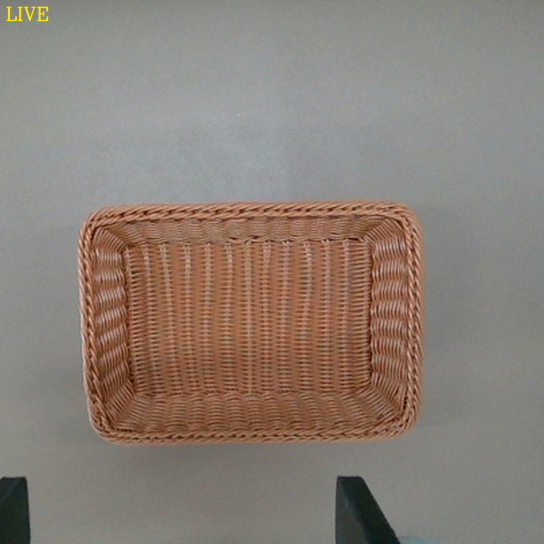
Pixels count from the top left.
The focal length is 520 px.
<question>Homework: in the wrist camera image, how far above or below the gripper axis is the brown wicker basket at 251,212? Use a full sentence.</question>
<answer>In the tool frame, the brown wicker basket at 251,212's up/down displacement from the approach line is 10.9 centimetres up.</answer>
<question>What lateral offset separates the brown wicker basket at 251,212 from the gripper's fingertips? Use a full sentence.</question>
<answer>Centering the tool tip on the brown wicker basket at 251,212 calls for a sideways translation of 4.4 centimetres right.</answer>
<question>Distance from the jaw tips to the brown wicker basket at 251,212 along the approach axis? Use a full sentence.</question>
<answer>In the pointing direction, the distance still to close between the jaws and the brown wicker basket at 251,212 is 36.0 centimetres.</answer>
